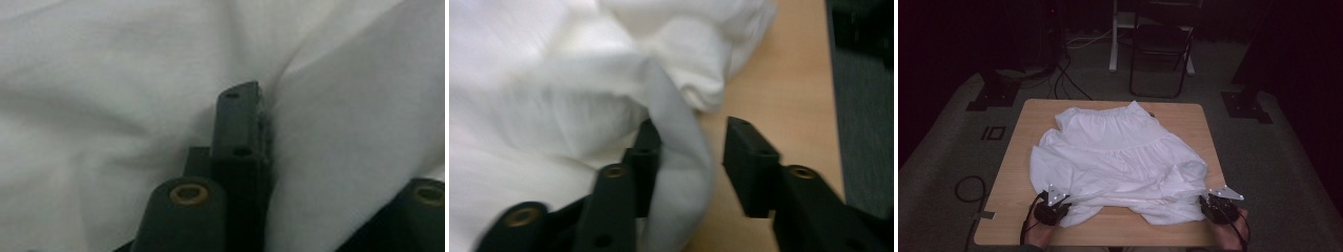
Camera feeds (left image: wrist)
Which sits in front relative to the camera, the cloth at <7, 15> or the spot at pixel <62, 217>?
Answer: the spot at pixel <62, 217>
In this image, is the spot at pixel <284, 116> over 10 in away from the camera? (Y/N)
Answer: N
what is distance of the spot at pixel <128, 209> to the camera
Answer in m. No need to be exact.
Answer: I'd estimate 0.13 m.
